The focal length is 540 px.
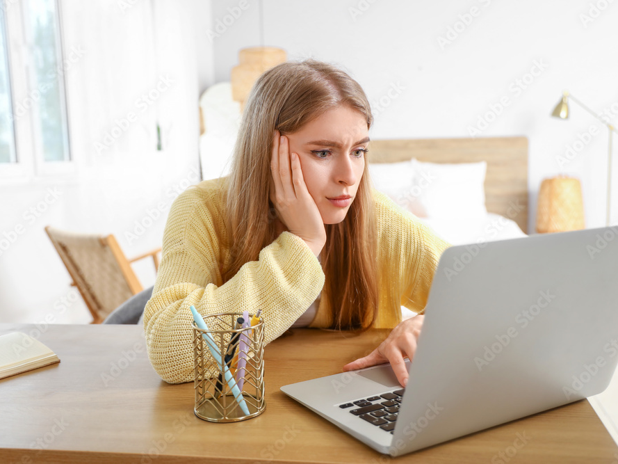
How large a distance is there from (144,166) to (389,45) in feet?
6.24

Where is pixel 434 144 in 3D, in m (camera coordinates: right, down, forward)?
(0.88, -0.62, 3.82)

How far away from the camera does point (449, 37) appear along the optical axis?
3.77 metres

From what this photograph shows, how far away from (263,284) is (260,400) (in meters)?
0.26

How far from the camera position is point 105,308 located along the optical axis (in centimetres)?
209

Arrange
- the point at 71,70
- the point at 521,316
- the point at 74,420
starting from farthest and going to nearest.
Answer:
the point at 71,70 > the point at 74,420 > the point at 521,316

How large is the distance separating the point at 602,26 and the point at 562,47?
0.28m

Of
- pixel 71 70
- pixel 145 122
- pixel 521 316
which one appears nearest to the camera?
pixel 521 316

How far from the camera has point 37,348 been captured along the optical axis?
0.86m

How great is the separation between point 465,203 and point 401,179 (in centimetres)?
44

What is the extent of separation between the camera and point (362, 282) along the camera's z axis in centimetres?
113

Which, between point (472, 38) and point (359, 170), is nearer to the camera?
point (359, 170)

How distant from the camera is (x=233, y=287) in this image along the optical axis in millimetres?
888

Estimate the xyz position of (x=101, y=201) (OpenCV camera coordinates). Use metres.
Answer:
(-1.01, -0.15, 2.65)

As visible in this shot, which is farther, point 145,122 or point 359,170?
point 145,122

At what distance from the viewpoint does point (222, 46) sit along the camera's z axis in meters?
4.06

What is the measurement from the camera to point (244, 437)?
1.93 ft

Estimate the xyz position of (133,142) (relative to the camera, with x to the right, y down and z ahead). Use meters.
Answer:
(-0.97, -0.49, 3.03)

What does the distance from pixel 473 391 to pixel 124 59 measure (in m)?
2.90

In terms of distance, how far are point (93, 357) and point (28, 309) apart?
1391 mm

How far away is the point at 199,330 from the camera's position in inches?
26.0

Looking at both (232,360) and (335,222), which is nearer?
(232,360)

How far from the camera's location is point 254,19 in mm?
3950
